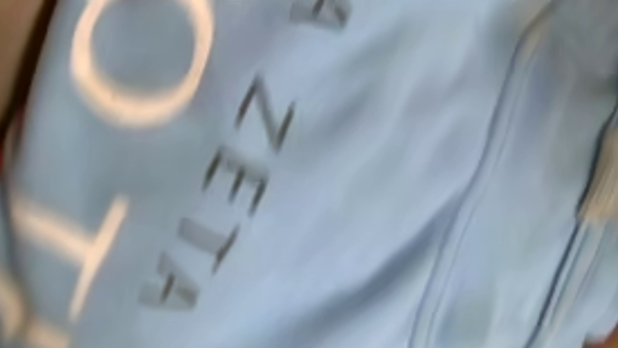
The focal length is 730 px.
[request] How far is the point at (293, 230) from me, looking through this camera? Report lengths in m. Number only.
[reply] 0.222
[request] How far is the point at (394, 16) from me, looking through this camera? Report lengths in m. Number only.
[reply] 0.222
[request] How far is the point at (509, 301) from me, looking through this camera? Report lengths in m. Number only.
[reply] 0.269
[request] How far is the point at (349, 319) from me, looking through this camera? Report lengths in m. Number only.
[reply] 0.241
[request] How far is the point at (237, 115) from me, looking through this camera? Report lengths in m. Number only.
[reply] 0.207
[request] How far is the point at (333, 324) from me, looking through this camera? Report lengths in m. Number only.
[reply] 0.239
